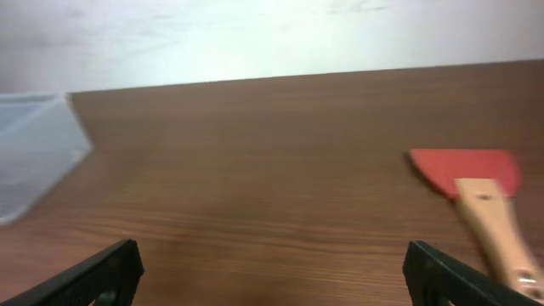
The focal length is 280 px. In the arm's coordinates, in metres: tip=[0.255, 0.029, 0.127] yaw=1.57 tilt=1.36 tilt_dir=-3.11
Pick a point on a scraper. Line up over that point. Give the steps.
Scraper: at (463, 171)
Spot straight below the gripper: below the picture
Gap right in the picture: about 0.184 m
Gap up in the picture: about 0.163 m
Picture right, in the arm's axes = (cos(yaw), sin(yaw)) = (cos(1.57), sin(1.57)) = (0.001, 1.000)
Picture up, in the arm's axes = (-sin(yaw), cos(yaw)) = (-1.000, 0.001)
Move = gap right * picture right + gap up * picture up = 0.184 * (0.001, 1.000) + 0.163 * (-1.000, 0.001) = (-0.163, 0.184) m
Goal = tip + move = (0.255, 0.029) + (-0.163, 0.184) = (0.092, 0.213) m
Distance to move = sqrt((-0.163)^2 + 0.184^2) = 0.246 m
Lined up before moving (within 0.02 m)? 0.246 >= 0.02, so no
